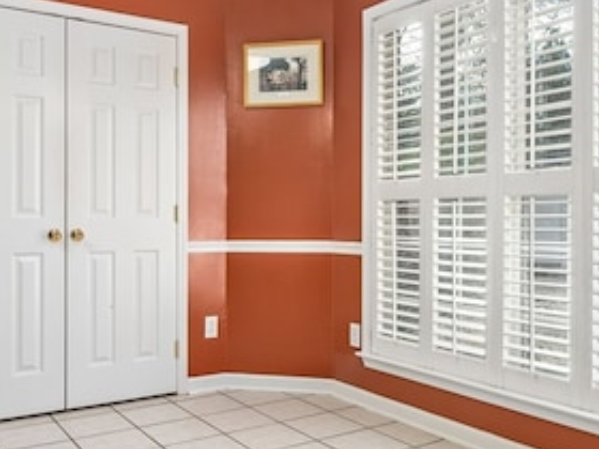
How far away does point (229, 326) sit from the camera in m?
3.96

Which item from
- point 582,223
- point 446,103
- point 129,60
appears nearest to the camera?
point 582,223

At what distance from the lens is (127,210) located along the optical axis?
3.62 m

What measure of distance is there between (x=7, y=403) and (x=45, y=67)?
1.80 meters

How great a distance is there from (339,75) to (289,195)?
79 centimetres

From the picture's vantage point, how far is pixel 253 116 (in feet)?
12.9

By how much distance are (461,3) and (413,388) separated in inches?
76.0

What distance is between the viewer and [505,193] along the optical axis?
2.76 m

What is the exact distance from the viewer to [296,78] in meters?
3.89

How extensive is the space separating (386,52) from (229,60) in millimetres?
1038

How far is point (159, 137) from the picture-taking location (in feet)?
12.2

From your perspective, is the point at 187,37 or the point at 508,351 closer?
the point at 508,351

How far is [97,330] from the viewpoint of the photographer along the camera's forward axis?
3524 millimetres

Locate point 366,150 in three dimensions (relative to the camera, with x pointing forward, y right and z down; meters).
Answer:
(3.54, 0.37, -0.41)

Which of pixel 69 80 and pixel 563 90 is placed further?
pixel 69 80

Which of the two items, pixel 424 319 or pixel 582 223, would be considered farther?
pixel 424 319

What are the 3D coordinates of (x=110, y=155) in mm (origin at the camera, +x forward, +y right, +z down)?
(3561, -1086, -397)

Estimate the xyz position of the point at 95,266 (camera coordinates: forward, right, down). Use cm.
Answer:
(352, -116, 24)

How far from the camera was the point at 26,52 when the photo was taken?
3312mm

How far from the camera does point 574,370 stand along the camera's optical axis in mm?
2470

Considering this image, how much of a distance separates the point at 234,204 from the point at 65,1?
1.50 meters

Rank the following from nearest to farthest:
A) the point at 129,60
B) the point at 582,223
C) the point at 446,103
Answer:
the point at 582,223 < the point at 446,103 < the point at 129,60

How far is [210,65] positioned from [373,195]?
1.33 meters
